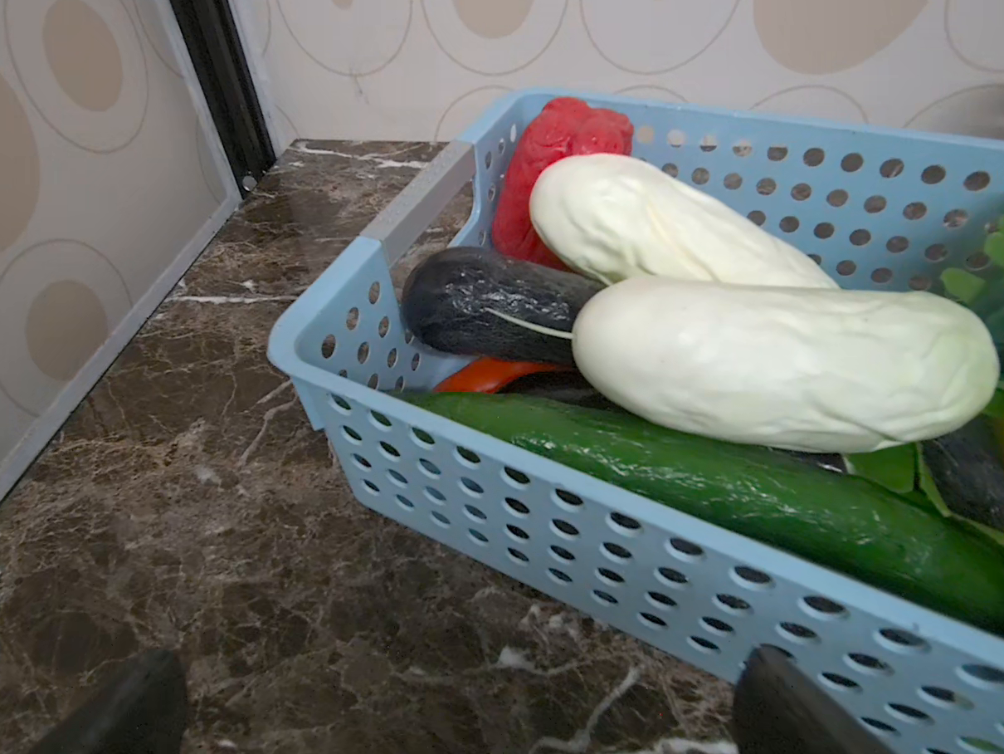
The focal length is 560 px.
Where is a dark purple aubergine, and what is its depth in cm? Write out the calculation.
Location: (474, 289)
Edge pixels: (483, 355), (511, 258)
Apparent size = sqrt((511 - 483)**2 + (355 - 258)**2) = 101 px
True size ~ 3.5 cm
Depth = focal length * true size / apparent size = 560 * 3.5 / 101 = 19.4 cm
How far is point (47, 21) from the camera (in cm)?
31.9
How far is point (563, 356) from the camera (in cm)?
20.3
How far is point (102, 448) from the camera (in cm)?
26.2
